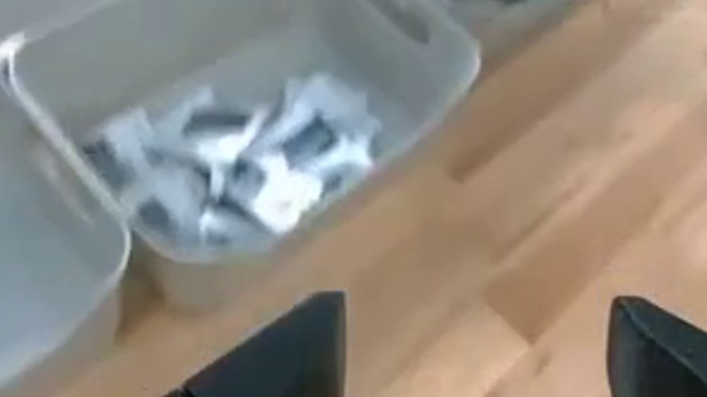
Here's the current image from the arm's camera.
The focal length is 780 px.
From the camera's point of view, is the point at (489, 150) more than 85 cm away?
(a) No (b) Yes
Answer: (a) No
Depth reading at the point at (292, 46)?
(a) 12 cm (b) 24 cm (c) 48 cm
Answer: (c) 48 cm
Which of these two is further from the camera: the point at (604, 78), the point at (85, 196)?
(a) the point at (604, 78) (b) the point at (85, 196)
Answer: (a) the point at (604, 78)
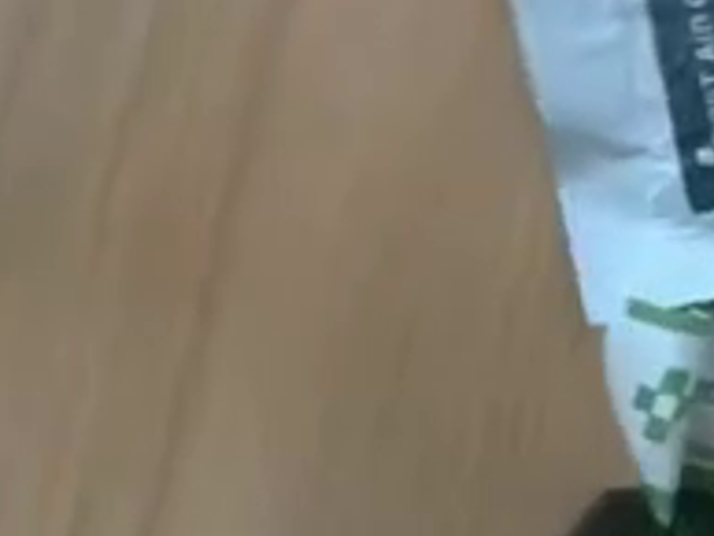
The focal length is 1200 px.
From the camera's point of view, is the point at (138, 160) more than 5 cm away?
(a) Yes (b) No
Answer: (a) Yes
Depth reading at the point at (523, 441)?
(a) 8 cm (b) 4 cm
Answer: (a) 8 cm
